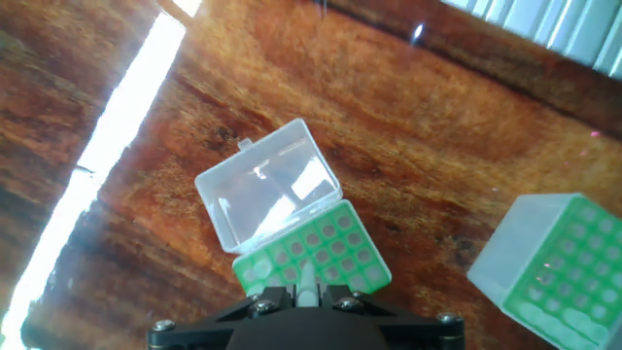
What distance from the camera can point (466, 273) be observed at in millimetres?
522

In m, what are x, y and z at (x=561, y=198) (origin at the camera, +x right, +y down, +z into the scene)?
(0.229, 0.026, 0.408)

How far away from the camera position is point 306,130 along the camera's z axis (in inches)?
17.61

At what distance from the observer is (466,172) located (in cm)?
52.4

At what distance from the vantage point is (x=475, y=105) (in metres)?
0.52

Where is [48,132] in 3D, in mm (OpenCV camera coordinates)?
(-331, -48, 550)

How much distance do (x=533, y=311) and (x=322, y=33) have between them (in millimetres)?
372

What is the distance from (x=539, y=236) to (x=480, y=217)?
12.3cm

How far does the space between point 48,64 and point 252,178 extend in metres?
0.31

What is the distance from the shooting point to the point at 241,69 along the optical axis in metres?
0.54

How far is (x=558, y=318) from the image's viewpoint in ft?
1.26

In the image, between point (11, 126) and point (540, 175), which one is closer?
point (540, 175)

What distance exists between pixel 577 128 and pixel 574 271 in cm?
20.6

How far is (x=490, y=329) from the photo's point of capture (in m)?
0.52

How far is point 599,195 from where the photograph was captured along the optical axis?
1.691 feet

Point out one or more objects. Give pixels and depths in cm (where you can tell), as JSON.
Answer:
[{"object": "clear lid", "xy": [267, 194]}, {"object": "green rack", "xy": [316, 255], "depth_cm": 39.7}]
